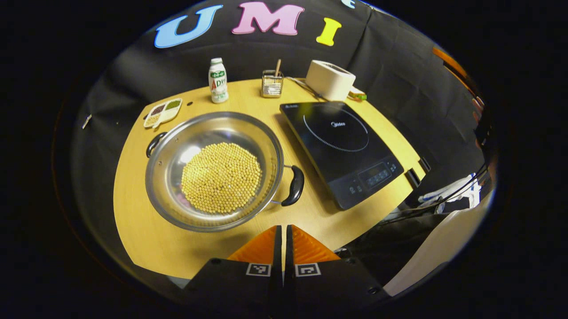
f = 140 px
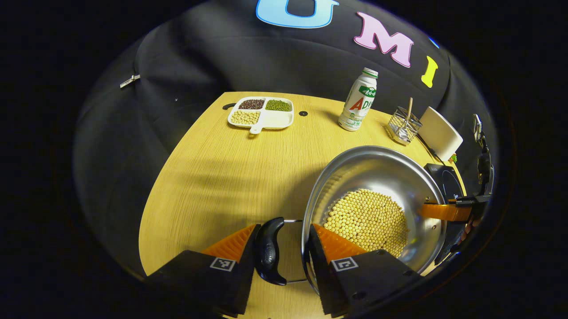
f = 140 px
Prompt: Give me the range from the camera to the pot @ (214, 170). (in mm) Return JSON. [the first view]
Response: {"estimate_mm": 280}

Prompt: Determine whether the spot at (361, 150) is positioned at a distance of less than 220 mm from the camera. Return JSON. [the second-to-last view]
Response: {"estimate": false}

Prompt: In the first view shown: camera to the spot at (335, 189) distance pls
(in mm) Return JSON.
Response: {"estimate_mm": 252}

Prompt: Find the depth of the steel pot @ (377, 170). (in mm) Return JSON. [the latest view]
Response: {"estimate_mm": 208}

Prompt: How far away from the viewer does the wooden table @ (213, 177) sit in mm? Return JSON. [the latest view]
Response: {"estimate_mm": 215}

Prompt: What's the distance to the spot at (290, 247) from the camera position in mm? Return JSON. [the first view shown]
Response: {"estimate_mm": 90}

